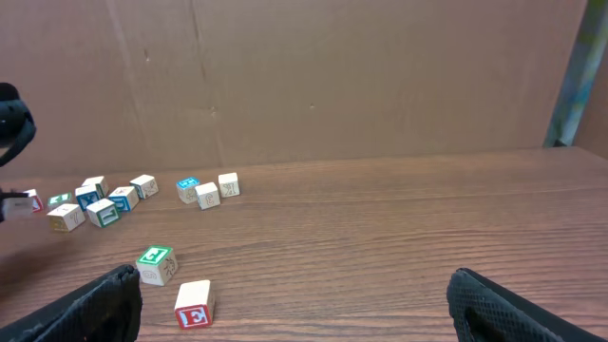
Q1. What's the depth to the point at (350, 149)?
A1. 24.5 in

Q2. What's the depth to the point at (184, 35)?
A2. 21.0 in

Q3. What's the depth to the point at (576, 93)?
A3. 22.5 in

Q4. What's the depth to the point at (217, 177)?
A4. 23.6 in

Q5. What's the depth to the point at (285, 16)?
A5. 20.5 in

